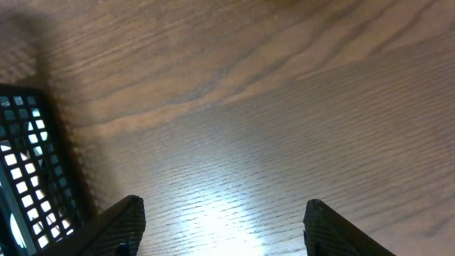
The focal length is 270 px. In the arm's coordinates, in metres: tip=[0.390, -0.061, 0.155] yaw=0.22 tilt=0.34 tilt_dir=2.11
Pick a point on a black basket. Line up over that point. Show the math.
Black basket: pixel (22, 191)
Where the gripper would land: (242, 139)
Error right in the image: about -0.179 m
Error up in the image: about -0.037 m
Image right, in the arm's axes = (cos(yaw), sin(yaw)) = (cos(0.22), sin(0.22)) = (0.976, 0.218)
Image up, in the arm's axes = (-sin(yaw), cos(yaw)) = (-0.218, 0.976)
Move = error right * image right + error up * image up = -0.179 * (0.976, 0.218) + (-0.037) * (-0.218, 0.976) = (-0.167, -0.075) m
Goal = tip + move = (0.390, -0.061) + (-0.167, -0.075) = (0.223, -0.136) m
Distance to move = sqrt((-0.167)^2 + (-0.075)^2) = 0.183 m
Lined up already (within 0.02 m)? 0.183 >= 0.02, so no
